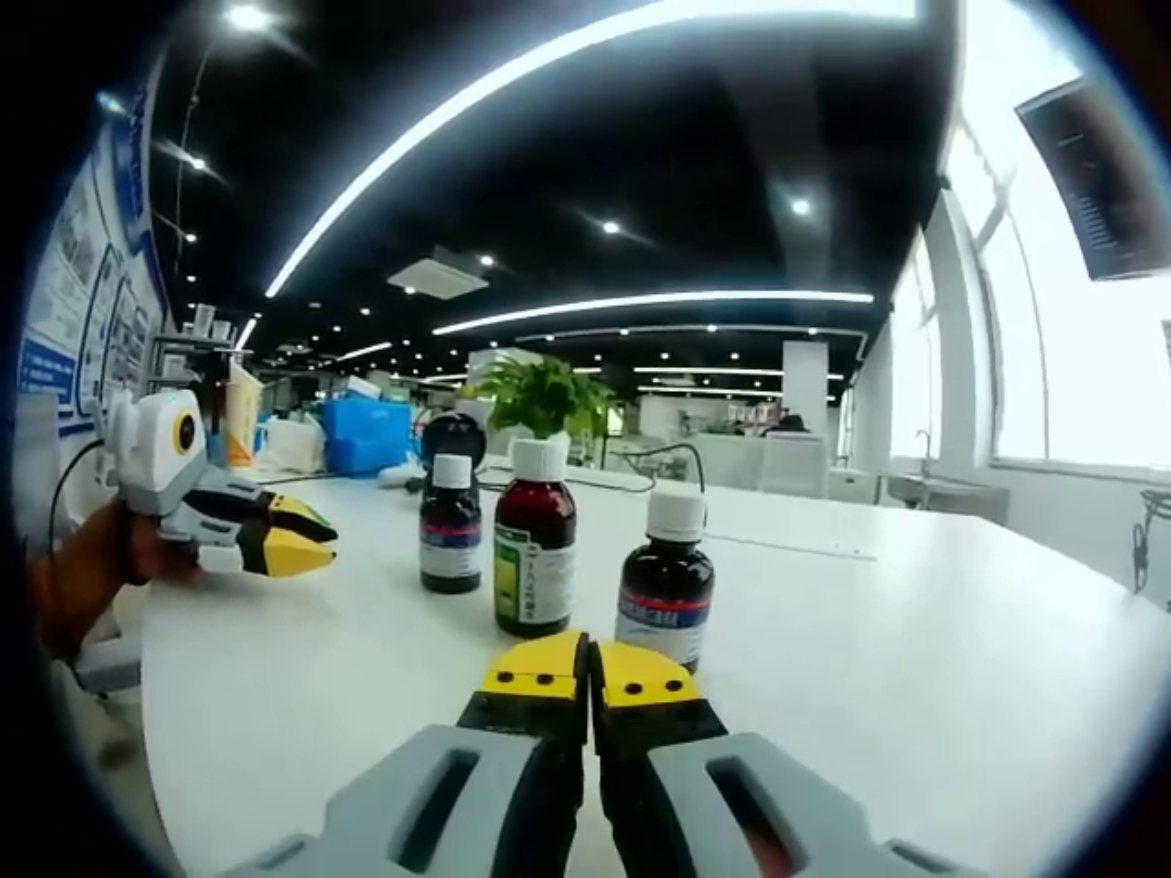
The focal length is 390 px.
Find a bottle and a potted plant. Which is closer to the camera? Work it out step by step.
Bottle: at (535, 511), depth ≈ 20.7 cm
Potted plant: at (546, 397), depth ≈ 92.4 cm
Compare the depths: 20.7 < 92.4
Closer: bottle
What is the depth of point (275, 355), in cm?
484.8
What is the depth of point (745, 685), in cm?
17.1
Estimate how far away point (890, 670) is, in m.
0.16
